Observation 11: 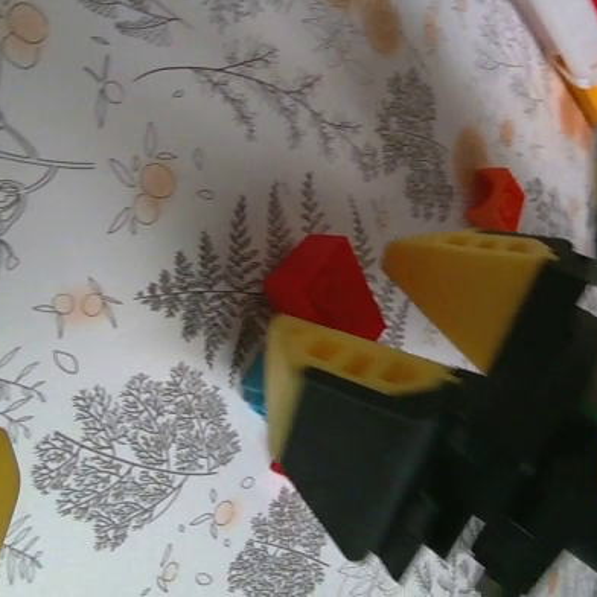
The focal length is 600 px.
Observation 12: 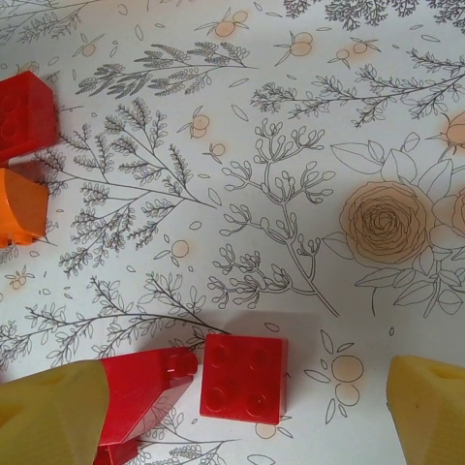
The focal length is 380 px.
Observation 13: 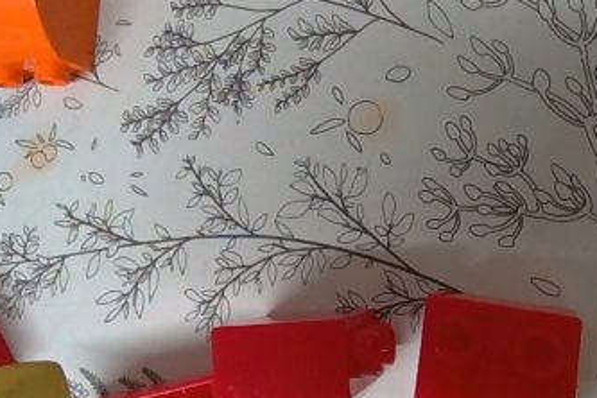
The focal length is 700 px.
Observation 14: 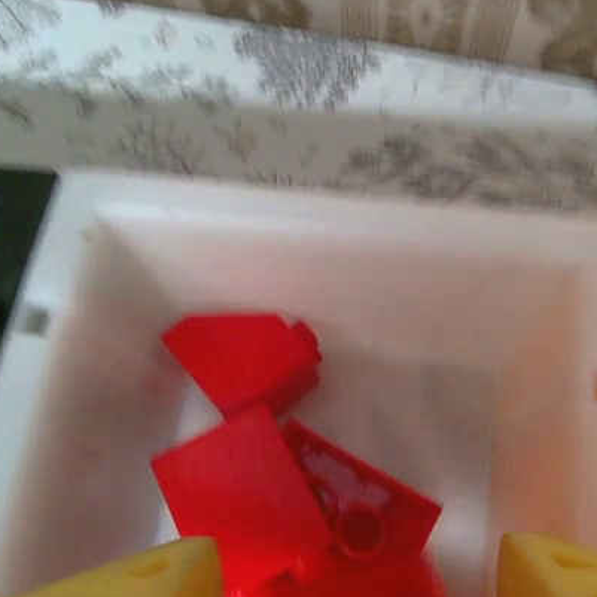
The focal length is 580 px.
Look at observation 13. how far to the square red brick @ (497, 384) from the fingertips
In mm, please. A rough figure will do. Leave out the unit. 57
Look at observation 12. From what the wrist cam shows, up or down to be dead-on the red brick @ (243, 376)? down
